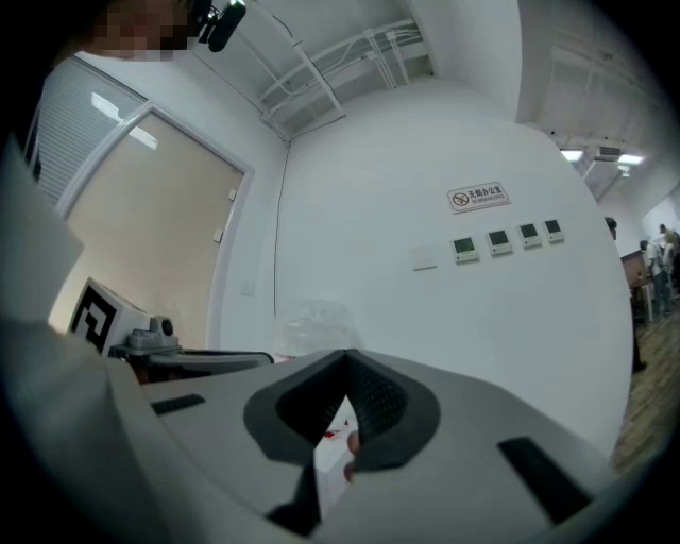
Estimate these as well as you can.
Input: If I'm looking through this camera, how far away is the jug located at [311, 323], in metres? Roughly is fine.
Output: About 0.42 m
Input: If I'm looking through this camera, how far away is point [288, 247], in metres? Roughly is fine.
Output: About 0.94 m
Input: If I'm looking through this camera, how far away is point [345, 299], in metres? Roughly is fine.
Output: About 0.67 m
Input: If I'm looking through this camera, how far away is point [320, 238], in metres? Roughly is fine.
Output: About 0.83 m
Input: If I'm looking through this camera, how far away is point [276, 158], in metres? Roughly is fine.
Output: About 1.32 m
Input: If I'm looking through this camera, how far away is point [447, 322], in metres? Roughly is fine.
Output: About 0.46 m
